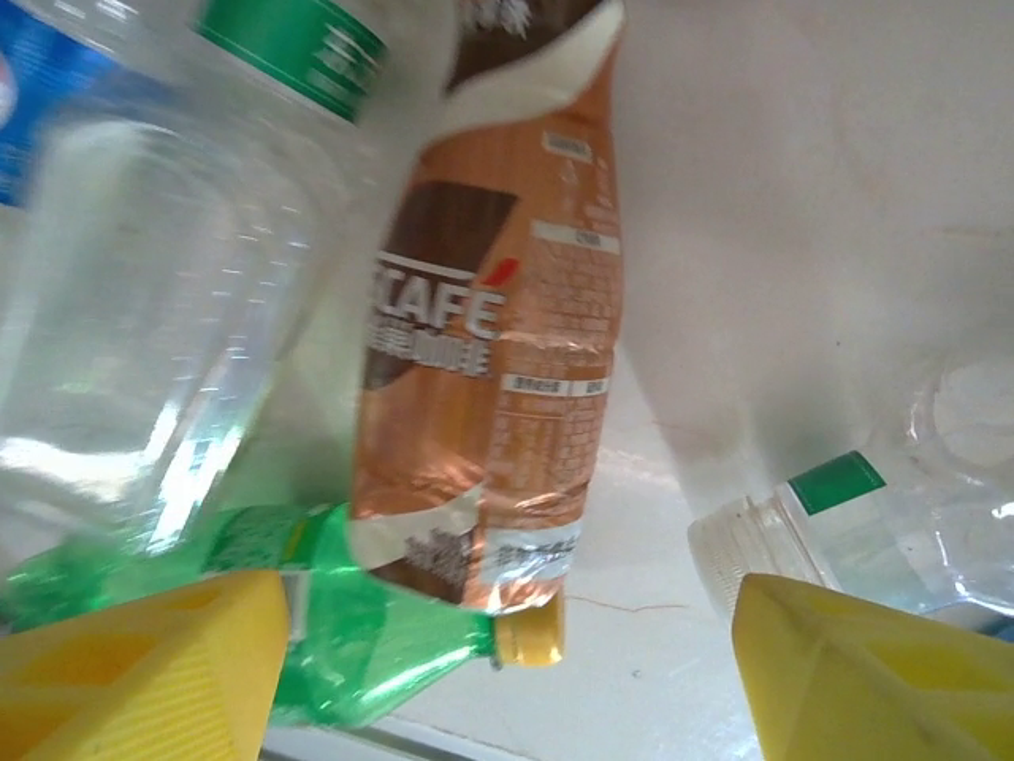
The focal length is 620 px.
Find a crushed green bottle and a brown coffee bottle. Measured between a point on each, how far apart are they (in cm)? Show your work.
Crushed green bottle: pixel (366, 636), depth ≈ 15.6 cm
Brown coffee bottle: pixel (493, 365), depth ≈ 12.4 cm
Difference in the image plane ≈ 7.5 cm
Depth difference = 15.6 − 12.4 = 3.2 cm
Total distance = √(difference in the image plane² + depth difference²) = √(7.5² + 3.2²) = 8.2 cm
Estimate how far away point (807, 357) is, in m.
0.17
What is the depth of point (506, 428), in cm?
12.7
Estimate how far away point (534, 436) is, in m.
0.13
